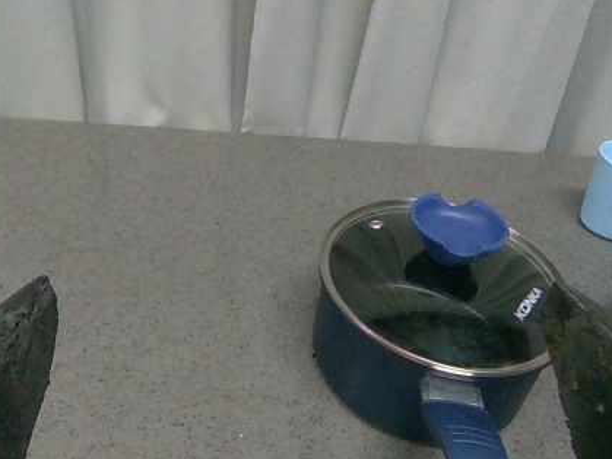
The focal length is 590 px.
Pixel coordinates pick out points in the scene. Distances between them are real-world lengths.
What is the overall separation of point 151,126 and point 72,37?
0.461 feet

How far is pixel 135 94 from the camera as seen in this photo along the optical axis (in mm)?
689

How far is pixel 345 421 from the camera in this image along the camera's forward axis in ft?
1.349

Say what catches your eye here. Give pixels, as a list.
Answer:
- pot [433,336]

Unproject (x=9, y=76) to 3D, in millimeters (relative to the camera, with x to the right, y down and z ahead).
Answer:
(-357, -183, 658)

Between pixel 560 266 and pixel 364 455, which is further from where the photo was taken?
pixel 560 266

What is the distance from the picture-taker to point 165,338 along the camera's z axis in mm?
444

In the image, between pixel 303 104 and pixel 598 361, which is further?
pixel 303 104

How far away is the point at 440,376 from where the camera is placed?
0.351 metres

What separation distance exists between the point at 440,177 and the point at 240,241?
27.1 cm

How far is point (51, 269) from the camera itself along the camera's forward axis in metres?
0.486

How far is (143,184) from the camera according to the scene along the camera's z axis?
1.990 feet

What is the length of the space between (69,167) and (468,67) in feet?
1.546

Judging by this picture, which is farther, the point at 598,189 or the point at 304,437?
the point at 598,189

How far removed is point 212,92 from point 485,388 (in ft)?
1.532

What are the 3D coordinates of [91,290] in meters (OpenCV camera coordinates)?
(-0.178, 0.051, 0.473)

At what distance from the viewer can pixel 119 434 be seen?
37.4cm

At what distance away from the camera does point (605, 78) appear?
73.5 centimetres
